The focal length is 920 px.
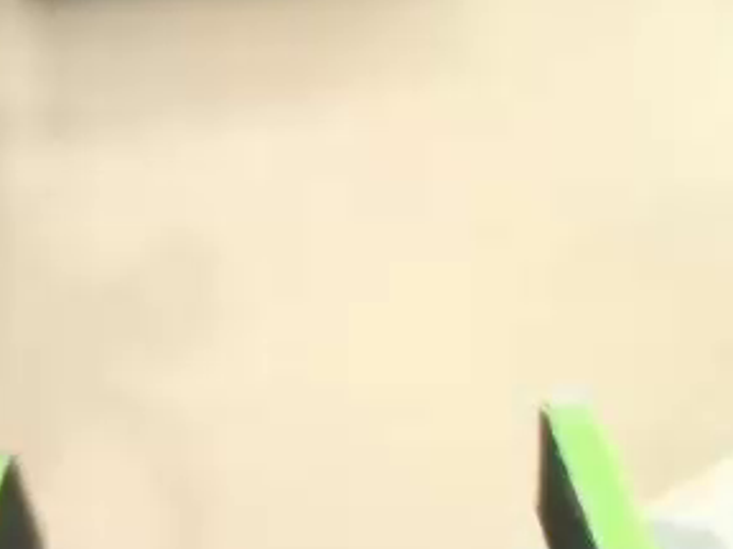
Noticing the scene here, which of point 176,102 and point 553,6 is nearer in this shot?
point 176,102

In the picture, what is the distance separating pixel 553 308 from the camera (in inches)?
19.88

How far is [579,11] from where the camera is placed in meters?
0.500

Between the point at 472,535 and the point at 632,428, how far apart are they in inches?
4.56

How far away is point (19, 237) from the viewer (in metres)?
0.406

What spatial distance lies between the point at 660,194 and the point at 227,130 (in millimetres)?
257

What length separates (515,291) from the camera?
49.6 cm

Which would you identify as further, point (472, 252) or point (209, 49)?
point (472, 252)

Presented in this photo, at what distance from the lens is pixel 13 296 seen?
40.6cm

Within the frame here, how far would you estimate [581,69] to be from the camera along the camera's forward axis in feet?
1.648

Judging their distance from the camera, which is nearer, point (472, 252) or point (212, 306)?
point (212, 306)

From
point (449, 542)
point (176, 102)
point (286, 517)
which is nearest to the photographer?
point (176, 102)

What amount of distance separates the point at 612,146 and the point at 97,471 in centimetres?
32.7

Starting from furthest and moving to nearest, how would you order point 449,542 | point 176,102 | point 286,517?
1. point 449,542
2. point 286,517
3. point 176,102

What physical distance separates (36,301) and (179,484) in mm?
113

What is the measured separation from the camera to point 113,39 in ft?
1.362

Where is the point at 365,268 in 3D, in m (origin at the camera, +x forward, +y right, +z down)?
(0.465, 0.000, -0.003)

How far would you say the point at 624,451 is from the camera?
1.739ft

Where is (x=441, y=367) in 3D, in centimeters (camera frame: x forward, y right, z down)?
(48.4, 4.0, 4.9)

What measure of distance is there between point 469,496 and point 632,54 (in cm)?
26.6

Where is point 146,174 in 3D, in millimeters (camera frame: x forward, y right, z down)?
(425, -103, -47)

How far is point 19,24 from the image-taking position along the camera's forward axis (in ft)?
1.310

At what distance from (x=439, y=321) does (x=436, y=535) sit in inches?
4.62
